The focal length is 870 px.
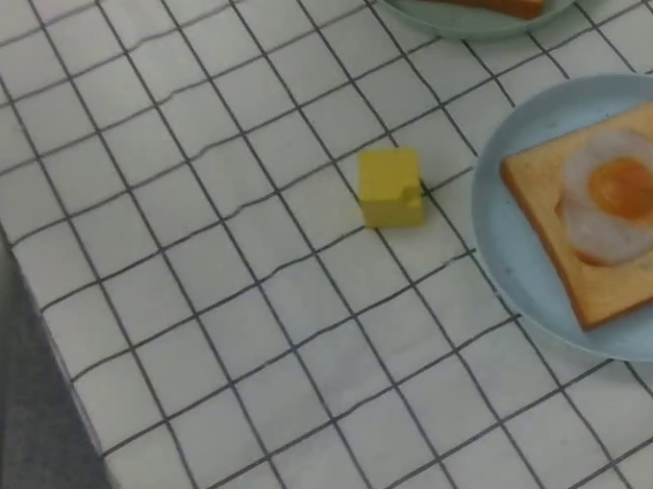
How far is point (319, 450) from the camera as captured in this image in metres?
0.473

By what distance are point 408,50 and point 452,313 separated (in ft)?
0.623

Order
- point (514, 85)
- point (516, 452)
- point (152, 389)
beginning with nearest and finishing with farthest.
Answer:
point (516, 452)
point (152, 389)
point (514, 85)

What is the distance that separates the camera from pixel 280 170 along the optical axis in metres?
0.553

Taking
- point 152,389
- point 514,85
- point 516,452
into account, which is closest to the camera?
point 516,452

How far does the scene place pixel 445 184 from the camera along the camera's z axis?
1.755 feet

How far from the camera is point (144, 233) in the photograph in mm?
545

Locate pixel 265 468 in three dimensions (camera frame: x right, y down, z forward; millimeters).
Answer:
(-32, 121, 473)

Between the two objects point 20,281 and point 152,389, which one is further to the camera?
point 20,281

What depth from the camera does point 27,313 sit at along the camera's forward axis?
569 mm

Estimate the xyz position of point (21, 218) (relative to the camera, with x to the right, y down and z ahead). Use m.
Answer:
(-0.186, -0.016, 0.559)

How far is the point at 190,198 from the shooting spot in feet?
1.811

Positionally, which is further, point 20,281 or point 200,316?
point 20,281

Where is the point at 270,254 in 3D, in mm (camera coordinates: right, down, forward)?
(-33, 6, 529)

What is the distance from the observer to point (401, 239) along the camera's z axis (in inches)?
20.57

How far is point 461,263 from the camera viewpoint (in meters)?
0.511

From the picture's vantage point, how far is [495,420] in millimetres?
468

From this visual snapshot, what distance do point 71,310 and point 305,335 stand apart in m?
0.139

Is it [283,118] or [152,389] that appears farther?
[283,118]

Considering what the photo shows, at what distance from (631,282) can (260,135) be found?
248 millimetres

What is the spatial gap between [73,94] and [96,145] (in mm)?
44

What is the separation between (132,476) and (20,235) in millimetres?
170

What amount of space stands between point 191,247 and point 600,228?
24.2 cm
